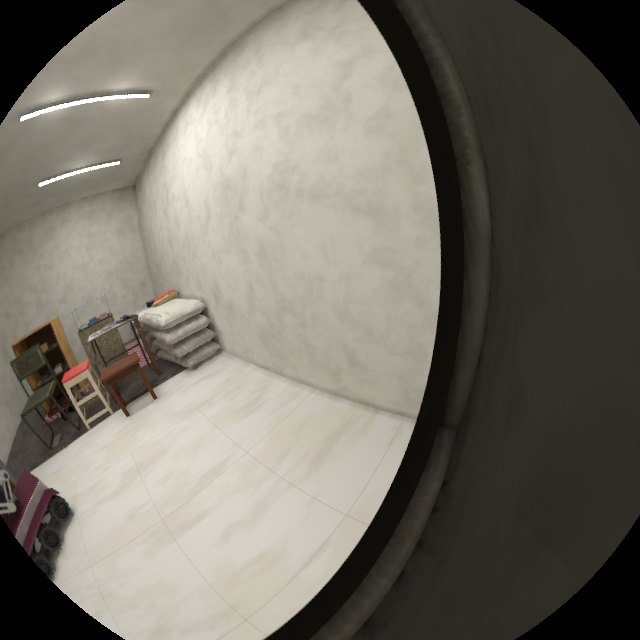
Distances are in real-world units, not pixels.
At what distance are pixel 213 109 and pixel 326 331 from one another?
174.6 centimetres

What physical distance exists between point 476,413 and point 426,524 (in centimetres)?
48.5

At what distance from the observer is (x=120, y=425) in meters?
1.12

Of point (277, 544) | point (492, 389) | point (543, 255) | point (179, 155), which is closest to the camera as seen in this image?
point (543, 255)

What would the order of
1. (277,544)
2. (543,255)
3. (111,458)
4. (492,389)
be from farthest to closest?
1. (111,458)
2. (277,544)
3. (492,389)
4. (543,255)

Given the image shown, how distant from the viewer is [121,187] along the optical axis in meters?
2.25

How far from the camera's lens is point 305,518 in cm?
64.4

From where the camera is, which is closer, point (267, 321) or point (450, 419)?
point (450, 419)

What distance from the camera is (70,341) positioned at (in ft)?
6.42

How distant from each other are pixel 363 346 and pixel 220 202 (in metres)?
1.29

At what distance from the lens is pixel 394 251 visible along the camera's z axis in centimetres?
79.8

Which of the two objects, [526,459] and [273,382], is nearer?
[526,459]

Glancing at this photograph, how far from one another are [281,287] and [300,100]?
1.01 meters

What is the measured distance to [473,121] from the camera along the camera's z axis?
0.41 m

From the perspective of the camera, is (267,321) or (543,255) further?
(267,321)

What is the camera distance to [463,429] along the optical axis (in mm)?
664

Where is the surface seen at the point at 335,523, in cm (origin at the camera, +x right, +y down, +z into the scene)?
(5.9, 77.5, 61.1)

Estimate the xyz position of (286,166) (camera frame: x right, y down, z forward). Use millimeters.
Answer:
(-160, -733, 898)

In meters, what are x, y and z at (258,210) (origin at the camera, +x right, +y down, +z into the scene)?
(-0.338, -0.603, 1.111)

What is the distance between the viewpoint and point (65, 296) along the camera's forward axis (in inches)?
72.37

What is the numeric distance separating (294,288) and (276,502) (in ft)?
3.42

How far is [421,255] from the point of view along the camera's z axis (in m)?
0.74

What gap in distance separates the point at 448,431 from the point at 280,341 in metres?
1.13
